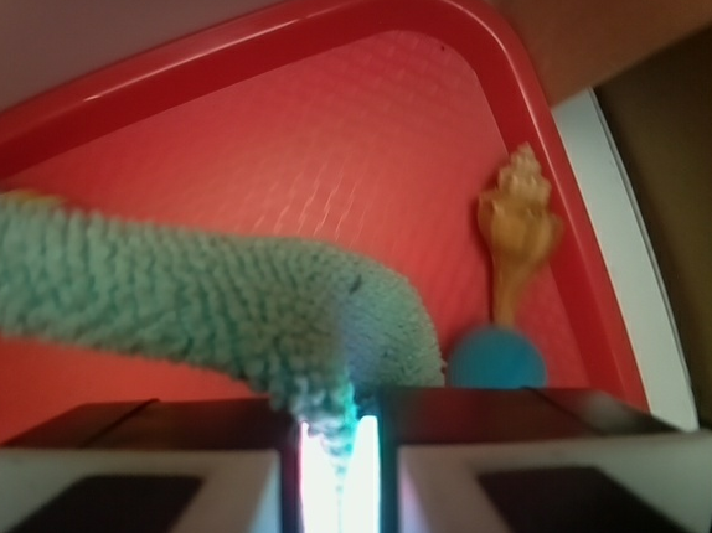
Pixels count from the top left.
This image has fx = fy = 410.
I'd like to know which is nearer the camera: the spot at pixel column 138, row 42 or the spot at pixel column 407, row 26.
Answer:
the spot at pixel column 138, row 42
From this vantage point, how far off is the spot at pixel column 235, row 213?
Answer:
180 mm
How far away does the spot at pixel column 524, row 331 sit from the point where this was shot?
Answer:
202 mm
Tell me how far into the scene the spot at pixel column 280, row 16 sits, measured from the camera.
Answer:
172 mm
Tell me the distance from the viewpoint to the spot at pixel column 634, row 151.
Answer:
207 mm
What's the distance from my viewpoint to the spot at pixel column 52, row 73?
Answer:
151 mm
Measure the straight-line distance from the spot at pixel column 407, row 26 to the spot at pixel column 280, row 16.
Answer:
60 mm
